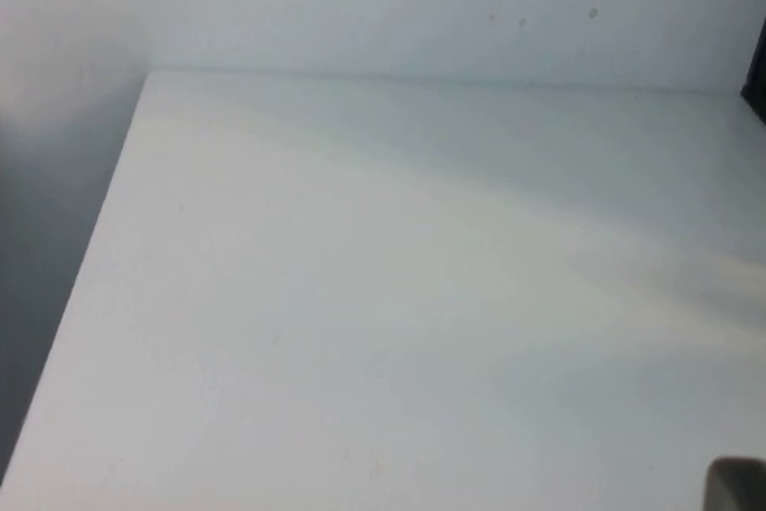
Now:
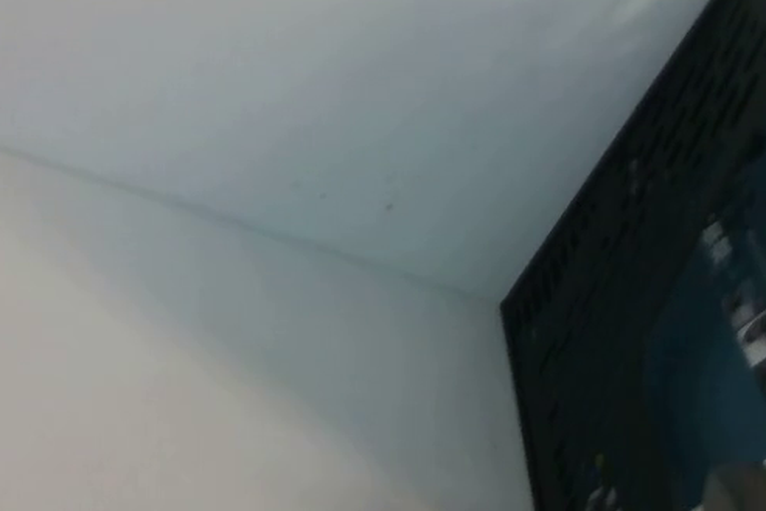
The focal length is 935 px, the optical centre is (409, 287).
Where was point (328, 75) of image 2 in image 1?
out of view
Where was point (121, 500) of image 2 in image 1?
[424, 293]
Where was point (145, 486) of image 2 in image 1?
[441, 281]
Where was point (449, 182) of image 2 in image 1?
out of view
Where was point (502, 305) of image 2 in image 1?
[743, 92]
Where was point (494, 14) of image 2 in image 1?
out of view
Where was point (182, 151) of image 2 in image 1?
[379, 12]
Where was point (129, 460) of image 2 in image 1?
[419, 264]
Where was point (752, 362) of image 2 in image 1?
out of view
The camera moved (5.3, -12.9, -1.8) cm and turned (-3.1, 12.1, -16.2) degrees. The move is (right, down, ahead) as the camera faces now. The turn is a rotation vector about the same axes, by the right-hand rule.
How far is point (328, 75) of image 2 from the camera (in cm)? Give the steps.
Match in image 1: out of view, so can't triangulate
Estimated depth ≈ 53.7 cm
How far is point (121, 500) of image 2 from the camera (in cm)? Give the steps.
Match in image 1: (424, 293)
Lens distortion: small
With the camera's turn undone = (424, 293) rotated by (3.1, -12.1, 16.2) degrees = (232, 218)
Shift in y = 218 - 500 = -282 px
Pixels from centre = 218 - 287 = -69 px
Depth = (focal length × move down - pixels from centre × move ahead) / shift = (935 × (-12.9) - (-69) × (-1.8)) / (-282) = (-12061.5 - 124.2) / (-282) = -12185.7 / (-282) = 43.2 cm
